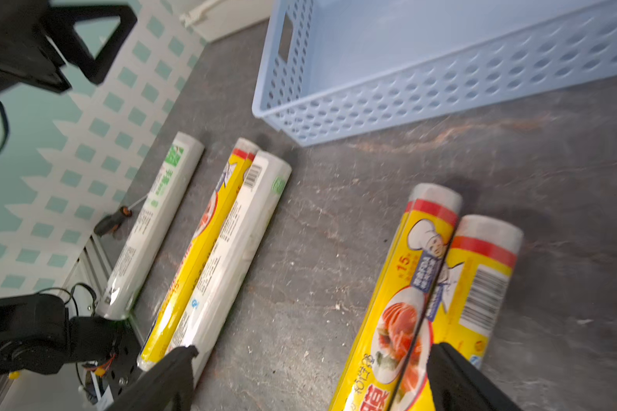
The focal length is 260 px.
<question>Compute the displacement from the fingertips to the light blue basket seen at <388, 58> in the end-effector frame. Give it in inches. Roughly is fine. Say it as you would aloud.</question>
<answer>Right four inches, then up four inches, then forward twelve inches</answer>
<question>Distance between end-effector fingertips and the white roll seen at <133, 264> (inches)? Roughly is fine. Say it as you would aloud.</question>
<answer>Seventeen inches</answer>
